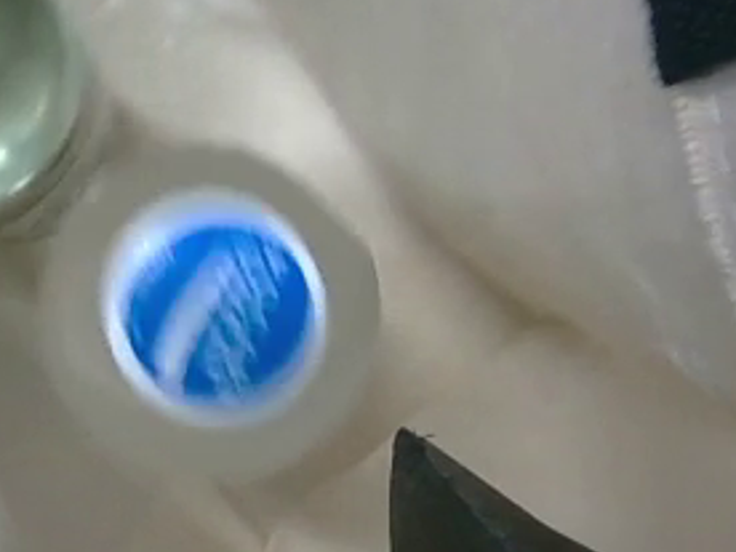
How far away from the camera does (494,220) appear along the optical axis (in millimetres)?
296

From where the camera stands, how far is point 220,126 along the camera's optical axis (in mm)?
346

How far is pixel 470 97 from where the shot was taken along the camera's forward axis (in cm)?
26.5

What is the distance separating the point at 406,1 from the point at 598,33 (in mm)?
73

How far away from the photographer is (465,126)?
27.5 centimetres

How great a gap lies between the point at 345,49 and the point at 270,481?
134 mm

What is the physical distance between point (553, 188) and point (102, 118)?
160 mm

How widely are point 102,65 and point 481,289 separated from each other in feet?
0.474

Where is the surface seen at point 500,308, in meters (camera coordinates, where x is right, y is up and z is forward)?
(0.041, -0.011, 0.349)

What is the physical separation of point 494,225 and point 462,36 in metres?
0.064

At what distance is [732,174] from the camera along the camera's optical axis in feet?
0.560

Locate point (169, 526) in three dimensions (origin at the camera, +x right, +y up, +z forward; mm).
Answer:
(-58, -73, 299)

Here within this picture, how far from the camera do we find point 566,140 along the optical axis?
9.18 inches

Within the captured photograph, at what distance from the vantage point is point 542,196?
257 mm

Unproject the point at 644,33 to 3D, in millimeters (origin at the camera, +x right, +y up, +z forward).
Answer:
(47, 42, 194)

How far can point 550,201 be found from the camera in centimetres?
25.5

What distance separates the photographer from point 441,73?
0.271m

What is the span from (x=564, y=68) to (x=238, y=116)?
5.87 inches
